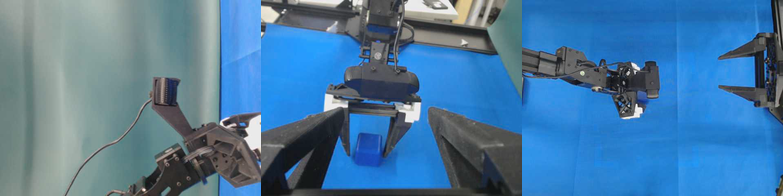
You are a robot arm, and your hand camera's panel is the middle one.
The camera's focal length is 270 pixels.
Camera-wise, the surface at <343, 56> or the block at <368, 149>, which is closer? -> the block at <368, 149>
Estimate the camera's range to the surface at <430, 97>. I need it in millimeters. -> 604mm
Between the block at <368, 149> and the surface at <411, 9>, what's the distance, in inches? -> 31.8in
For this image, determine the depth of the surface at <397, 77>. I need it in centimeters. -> 30.9cm
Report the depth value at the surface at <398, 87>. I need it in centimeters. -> 30.8cm
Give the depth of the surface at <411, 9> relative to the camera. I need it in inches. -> 42.6in
